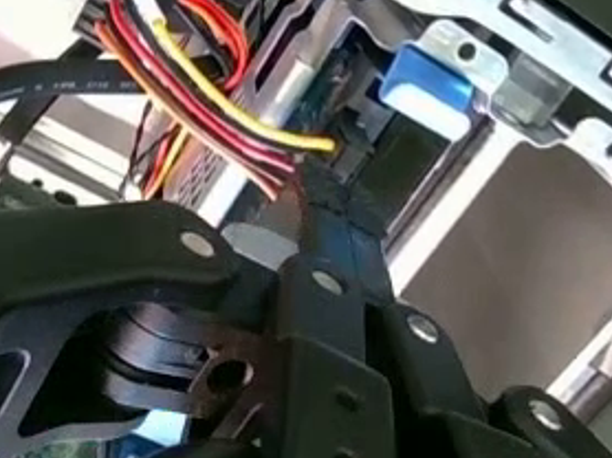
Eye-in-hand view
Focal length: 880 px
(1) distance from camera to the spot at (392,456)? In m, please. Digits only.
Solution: 0.087
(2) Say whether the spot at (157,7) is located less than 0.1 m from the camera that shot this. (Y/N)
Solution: N
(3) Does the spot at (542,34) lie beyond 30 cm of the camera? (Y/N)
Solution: N
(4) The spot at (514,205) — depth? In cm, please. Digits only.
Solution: 27.3
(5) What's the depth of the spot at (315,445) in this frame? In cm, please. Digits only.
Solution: 8.2
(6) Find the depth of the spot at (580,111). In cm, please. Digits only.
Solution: 16.7
